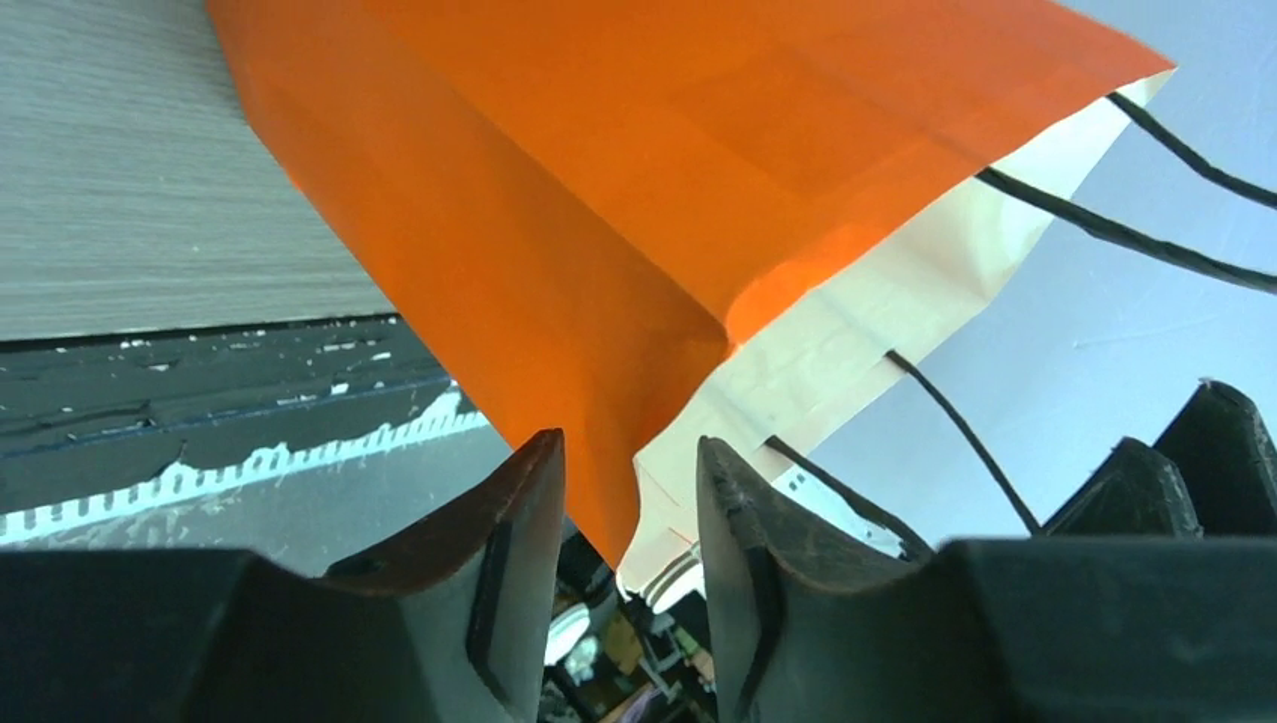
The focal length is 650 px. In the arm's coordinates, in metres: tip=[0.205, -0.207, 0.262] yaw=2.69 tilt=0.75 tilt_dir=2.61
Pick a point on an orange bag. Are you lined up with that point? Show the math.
Orange bag: pixel (597, 172)
Where the gripper would land if lowered straight down: (361, 191)
Error right in the picture ≈ 0.014 m
Error up in the picture ≈ 0.056 m
Picture right, in the arm's axes = (cos(yaw), sin(yaw)) = (cos(2.69), sin(2.69)) = (-0.900, 0.436)
Picture up, in the arm's axes = (-sin(yaw), cos(yaw)) = (-0.436, -0.900)
Move = error right · picture right + error up · picture up = 0.014 · (-0.900, 0.436) + 0.056 · (-0.436, -0.900) = (-0.037, -0.044) m
Goal = tip + move = (0.205, -0.207) + (-0.037, -0.044) = (0.168, -0.251) m
Distance to move = √((-0.037)² + (-0.044)²) = 0.057 m
Lined up (within 0.02 m)? 0.057 ≥ 0.02, so no
